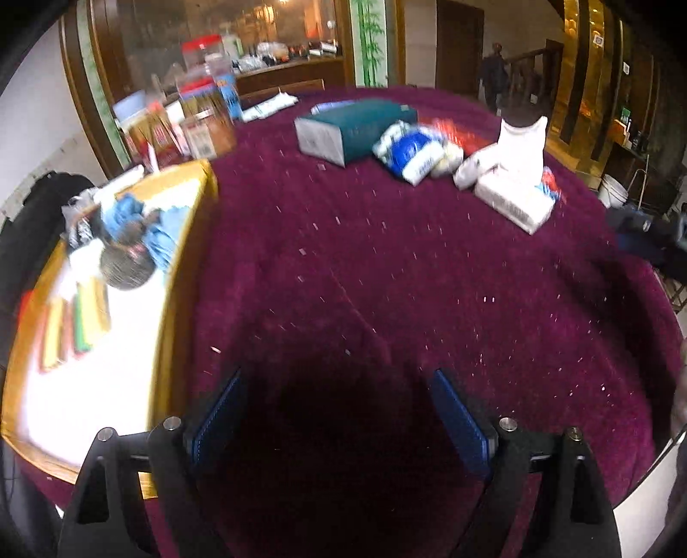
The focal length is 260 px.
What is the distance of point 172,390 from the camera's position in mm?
116

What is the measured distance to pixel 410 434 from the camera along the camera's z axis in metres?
0.119

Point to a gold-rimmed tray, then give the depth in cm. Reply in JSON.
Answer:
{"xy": [188, 257], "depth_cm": 17.0}

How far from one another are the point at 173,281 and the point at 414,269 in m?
0.162

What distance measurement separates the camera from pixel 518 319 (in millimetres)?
151

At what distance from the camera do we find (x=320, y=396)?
0.135 meters

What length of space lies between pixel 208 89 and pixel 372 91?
0.456 metres

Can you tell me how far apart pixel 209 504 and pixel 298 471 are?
57mm

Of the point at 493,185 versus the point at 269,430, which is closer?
the point at 269,430

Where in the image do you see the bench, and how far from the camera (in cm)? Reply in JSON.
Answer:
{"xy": [386, 279], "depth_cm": 17.8}

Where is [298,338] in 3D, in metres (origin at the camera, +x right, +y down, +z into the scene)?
(-0.025, 0.025, 0.156)

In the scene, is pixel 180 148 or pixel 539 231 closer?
pixel 539 231

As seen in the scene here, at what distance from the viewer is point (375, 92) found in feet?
1.711

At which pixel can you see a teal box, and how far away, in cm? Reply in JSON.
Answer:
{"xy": [356, 127], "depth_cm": 24.4}

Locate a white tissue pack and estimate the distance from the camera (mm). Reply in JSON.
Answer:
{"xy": [513, 201], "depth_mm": 197}

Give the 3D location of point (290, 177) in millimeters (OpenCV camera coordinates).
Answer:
(-56, -133, 271)

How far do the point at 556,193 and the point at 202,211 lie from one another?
0.368 meters

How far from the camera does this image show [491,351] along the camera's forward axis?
14.1 centimetres

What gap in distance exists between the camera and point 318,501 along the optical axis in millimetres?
101

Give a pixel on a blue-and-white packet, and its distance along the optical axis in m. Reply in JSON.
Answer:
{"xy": [408, 153], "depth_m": 0.233}

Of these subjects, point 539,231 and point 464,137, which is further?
point 464,137

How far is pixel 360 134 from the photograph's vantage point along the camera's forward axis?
0.253 meters
